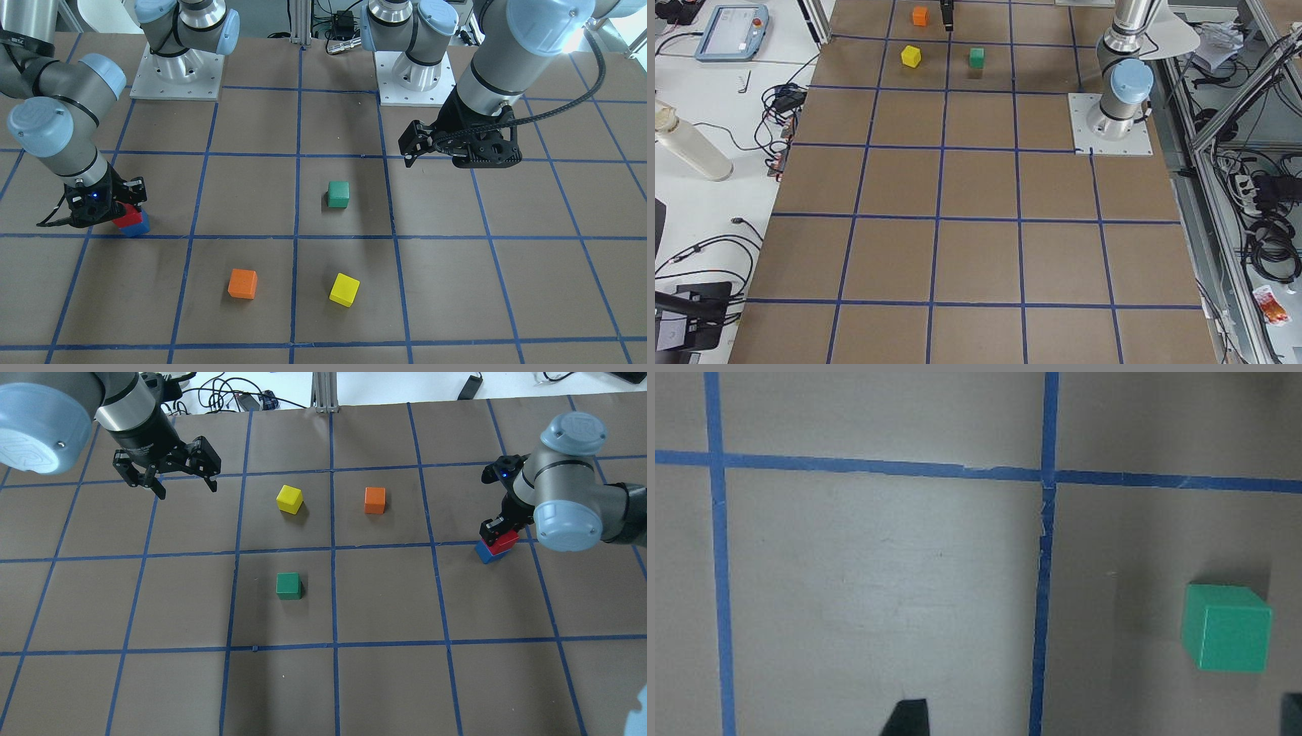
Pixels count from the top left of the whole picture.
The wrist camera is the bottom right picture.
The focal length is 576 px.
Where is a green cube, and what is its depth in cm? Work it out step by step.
Pixel: (1228, 628)
Endpoints: (1181, 625), (1269, 631)
Size in pixels = sqrt((1269 - 1181)^2 + (631 - 625)^2) = 88 px
Real size: about 6.6 cm
Distance = focal length * real size / size in pixels = 576 * 6.6 / 88 = 43.2 cm
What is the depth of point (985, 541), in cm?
43.7
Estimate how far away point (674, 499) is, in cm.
41.8
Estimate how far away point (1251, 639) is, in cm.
41.0
